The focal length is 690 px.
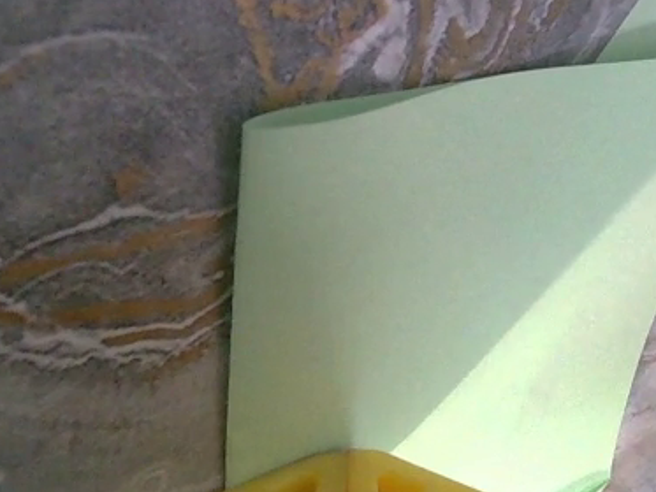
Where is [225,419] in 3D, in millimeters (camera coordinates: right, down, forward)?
(-11, 19, 75)

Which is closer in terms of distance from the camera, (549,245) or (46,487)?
(46,487)

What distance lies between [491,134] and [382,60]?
2.1 centimetres

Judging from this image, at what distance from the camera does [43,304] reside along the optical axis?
55 millimetres

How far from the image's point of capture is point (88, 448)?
0.212 ft

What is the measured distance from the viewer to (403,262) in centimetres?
8.2

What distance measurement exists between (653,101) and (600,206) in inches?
0.69

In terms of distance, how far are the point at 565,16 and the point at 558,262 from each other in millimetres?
39

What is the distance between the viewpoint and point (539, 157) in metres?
0.090

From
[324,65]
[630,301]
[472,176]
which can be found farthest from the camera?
[630,301]

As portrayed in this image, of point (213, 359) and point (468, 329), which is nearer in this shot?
point (213, 359)

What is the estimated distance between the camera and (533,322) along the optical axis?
109 millimetres

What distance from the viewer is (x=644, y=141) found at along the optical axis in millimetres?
107

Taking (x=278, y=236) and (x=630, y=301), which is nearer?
(x=278, y=236)

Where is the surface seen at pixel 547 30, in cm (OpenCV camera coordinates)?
(2.6, -2.6, 8.1)

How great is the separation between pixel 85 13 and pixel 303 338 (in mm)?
42

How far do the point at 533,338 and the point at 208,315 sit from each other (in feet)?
0.210

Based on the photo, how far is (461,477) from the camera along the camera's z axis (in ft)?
0.385

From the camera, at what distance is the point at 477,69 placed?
0.250 feet

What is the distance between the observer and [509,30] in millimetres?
77

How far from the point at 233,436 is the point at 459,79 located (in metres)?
0.046

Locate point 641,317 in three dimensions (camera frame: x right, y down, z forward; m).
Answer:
(0.064, 0.015, 0.141)

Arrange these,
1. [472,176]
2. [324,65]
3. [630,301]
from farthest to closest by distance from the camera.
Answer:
[630,301]
[472,176]
[324,65]
